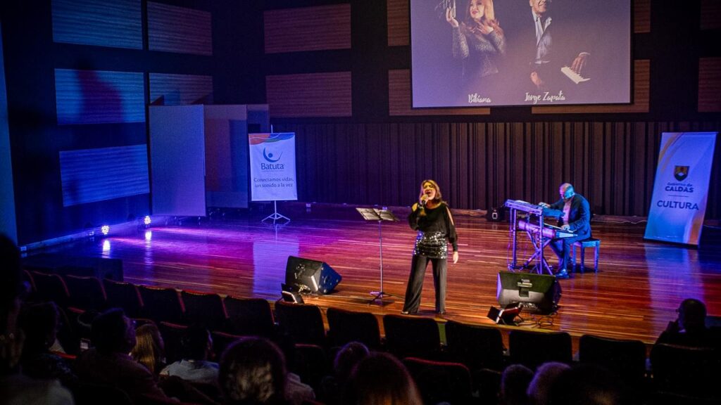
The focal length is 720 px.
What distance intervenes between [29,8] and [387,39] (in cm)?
674

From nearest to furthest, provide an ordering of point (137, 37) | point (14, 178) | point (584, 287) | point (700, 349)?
point (700, 349), point (584, 287), point (14, 178), point (137, 37)

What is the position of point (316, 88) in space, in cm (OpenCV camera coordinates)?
(-96, -248, 1575)

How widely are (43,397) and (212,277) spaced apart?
832cm

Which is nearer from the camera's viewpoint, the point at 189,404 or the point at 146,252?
the point at 189,404

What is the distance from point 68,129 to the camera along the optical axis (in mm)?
12461

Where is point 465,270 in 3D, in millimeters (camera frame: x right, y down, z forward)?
(1434, 932, 9914)

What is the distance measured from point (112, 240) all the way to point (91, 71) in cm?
303

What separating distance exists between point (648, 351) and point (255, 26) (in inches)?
476

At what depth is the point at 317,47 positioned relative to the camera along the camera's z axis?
15.6 m

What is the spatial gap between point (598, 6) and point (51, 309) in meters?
11.3

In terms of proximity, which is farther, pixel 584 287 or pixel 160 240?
pixel 160 240

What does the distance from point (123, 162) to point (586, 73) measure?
8.75 m

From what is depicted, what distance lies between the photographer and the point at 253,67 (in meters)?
16.3

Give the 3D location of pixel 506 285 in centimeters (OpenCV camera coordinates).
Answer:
(155, 89, 769)

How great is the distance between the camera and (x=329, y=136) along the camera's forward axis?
1585 centimetres

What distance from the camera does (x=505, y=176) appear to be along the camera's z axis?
14.3 m

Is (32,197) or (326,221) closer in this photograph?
(32,197)

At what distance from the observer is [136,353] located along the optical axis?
14.8 ft

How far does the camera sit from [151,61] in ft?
46.7

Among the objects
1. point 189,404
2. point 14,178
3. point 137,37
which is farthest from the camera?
point 137,37

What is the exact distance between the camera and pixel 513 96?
1374 centimetres

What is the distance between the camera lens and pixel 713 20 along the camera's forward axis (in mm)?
12109
